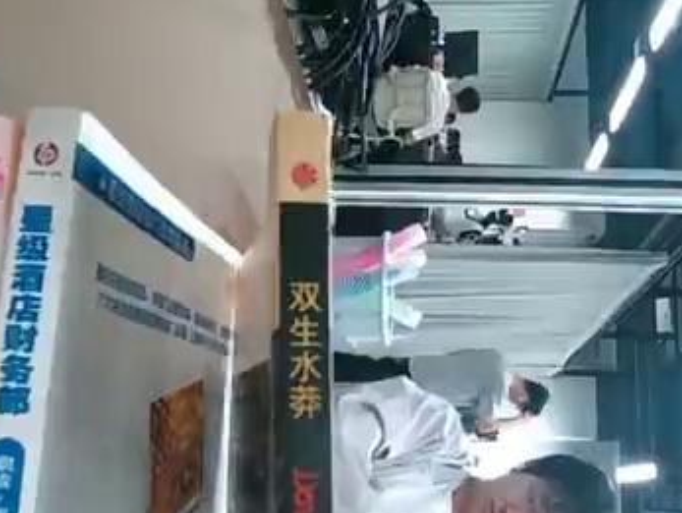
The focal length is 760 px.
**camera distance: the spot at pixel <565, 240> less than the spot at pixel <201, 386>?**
No.

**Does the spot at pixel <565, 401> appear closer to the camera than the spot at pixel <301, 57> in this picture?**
No.

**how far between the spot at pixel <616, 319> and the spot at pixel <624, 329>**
44 centimeters.

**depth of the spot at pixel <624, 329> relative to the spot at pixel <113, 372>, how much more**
647 centimeters.

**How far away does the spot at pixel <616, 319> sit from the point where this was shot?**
631 centimeters.

